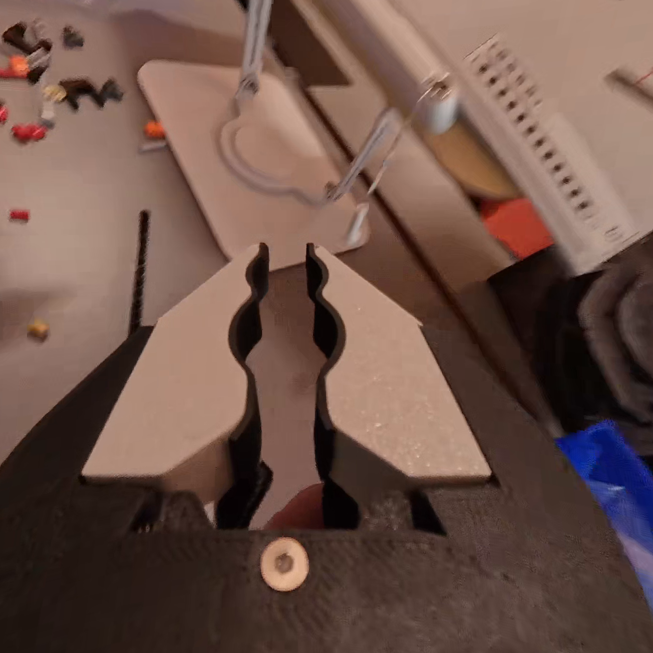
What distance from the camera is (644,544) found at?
0.29 meters

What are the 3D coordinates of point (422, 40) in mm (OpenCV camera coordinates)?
(50, -154, 205)

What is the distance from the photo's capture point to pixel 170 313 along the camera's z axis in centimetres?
9.4

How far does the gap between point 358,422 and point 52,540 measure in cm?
4.9

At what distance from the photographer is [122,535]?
0.185ft

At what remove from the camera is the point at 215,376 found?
0.264ft

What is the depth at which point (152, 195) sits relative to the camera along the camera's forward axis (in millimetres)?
285

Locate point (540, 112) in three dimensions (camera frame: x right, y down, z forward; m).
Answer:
(0.110, -0.113, 0.210)

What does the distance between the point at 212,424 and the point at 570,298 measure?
44.6 centimetres

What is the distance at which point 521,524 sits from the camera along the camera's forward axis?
64 millimetres

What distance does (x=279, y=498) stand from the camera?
0.852 feet

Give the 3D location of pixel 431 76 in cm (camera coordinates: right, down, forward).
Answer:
(5.2, -12.9, 19.8)

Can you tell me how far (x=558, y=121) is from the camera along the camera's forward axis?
21.0 centimetres

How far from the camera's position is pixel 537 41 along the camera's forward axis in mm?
205

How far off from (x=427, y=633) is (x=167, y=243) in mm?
279
